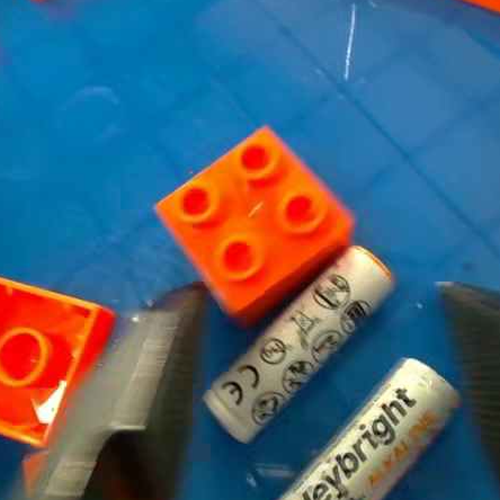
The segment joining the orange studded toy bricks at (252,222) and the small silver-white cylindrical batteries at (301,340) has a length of 1.1 inches.
